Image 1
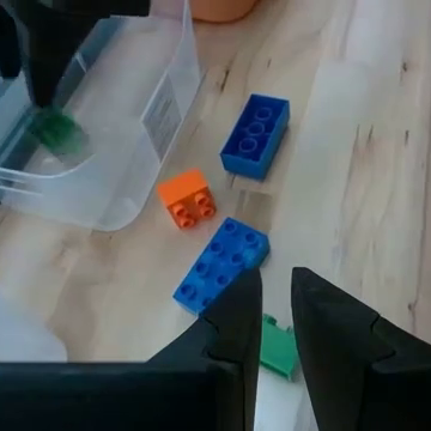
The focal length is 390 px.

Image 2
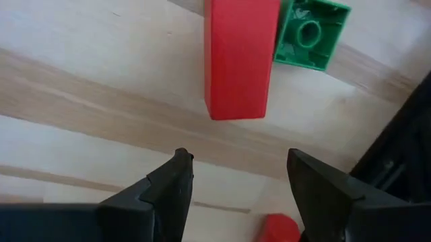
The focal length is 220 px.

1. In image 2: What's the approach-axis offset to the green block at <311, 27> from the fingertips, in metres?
0.038
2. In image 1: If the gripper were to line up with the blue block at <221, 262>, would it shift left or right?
left
